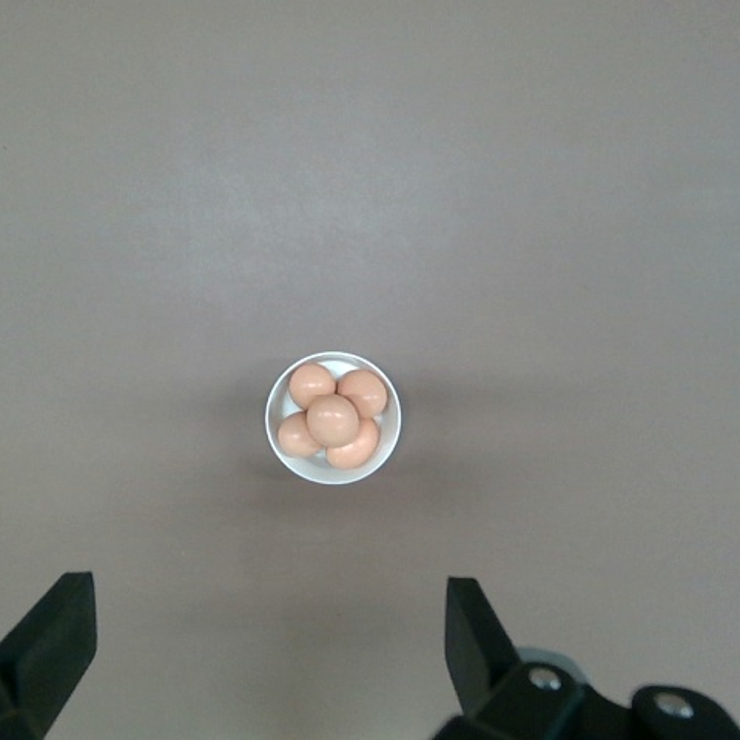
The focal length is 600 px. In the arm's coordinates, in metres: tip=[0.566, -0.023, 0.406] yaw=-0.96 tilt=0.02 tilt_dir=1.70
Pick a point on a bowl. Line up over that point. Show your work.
Bowl: pixel (313, 469)
Going straight down, the gripper lands at: (306, 397)
Offset right in the picture ≈ 0.005 m
Offset up in the picture ≈ -0.068 m
Picture right, in the arm's axes = (cos(yaw), sin(yaw)) = (cos(-0.96), sin(-0.96)) = (0.574, -0.819)
Picture up, in the arm's axes = (-sin(yaw), cos(yaw)) = (0.819, 0.574)
Move = offset right × picture right + offset up × picture up = 0.005 × (0.574, -0.819) + (-0.068) × (0.819, 0.574) = (-0.053, -0.043) m
New position = tip + move = (0.566, -0.023) + (-0.053, -0.043) = (0.513, -0.066) m
Distance to move = √((-0.053)² + (-0.043)²) = 0.068 m
Lined up already (within 0.02 m)? 0.068 ≥ 0.02, so no
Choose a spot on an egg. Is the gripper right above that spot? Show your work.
Egg: pixel (333, 420)
Going straight down, the gripper lands at: (306, 397)
Offset right in the picture ≈ 0.023 m
Offset up in the picture ≈ -0.019 m
Picture right, in the arm's axes = (cos(yaw), sin(yaw)) = (cos(-0.96), sin(-0.96)) = (0.574, -0.819)
Picture up, in the arm's axes = (-sin(yaw), cos(yaw)) = (0.819, 0.574)
Move = offset right × picture right + offset up × picture up = 0.023 × (0.574, -0.819) + (-0.019) × (0.819, 0.574) = (-0.002, -0.030) m
New position = tip + move = (0.566, -0.023) + (-0.002, -0.030) = (0.564, -0.053) m
Distance to move = √((-0.002)² + (-0.030)²) = 0.030 m
Lined up (within 0.02 m)? 0.030 ≥ 0.02, so no
